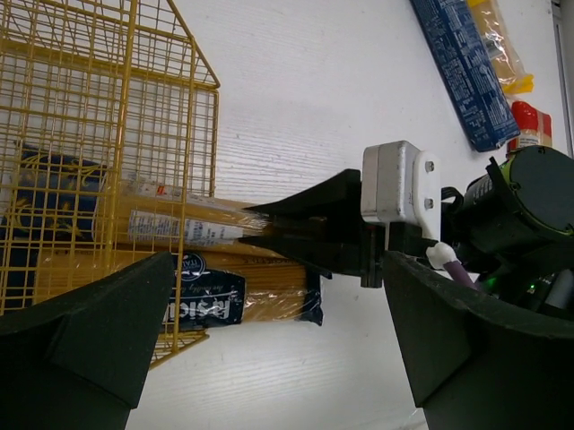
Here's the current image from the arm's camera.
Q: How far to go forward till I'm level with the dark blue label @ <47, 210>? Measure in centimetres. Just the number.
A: 9.3
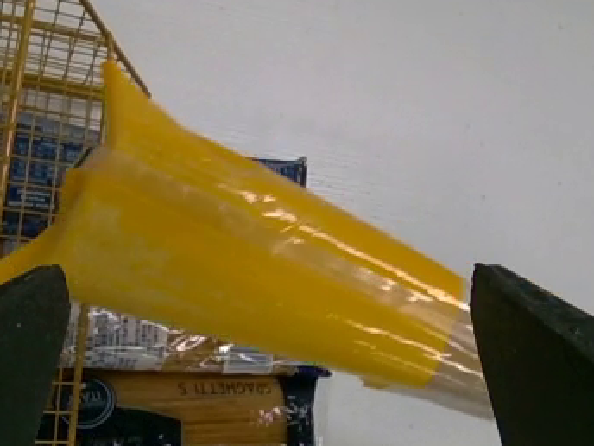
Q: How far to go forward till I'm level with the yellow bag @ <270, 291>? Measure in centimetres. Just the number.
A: 2.9
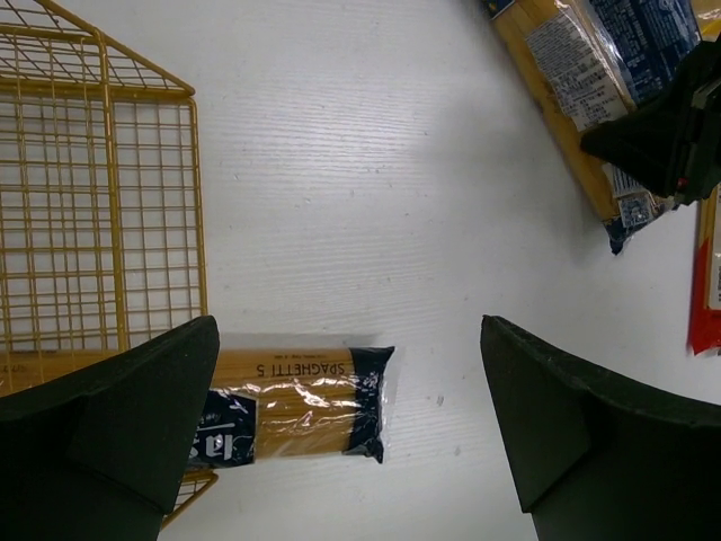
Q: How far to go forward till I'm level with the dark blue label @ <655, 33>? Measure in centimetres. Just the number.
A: 29.9
